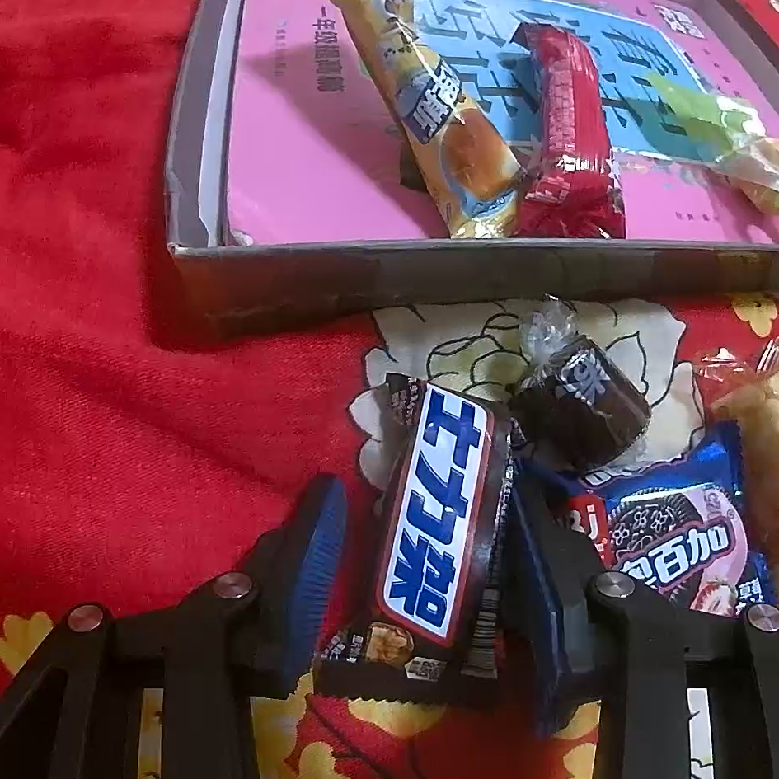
<question>From where this photo was taken, how far away is the small black-wrapped sweet at (x=574, y=401)?</question>
<answer>0.115 m.</answer>
<question>Quick one: is the small black-wrapped sweet at (x=574, y=401) under 0.015 m wide? Reply YES or NO.</question>
<answer>NO.</answer>
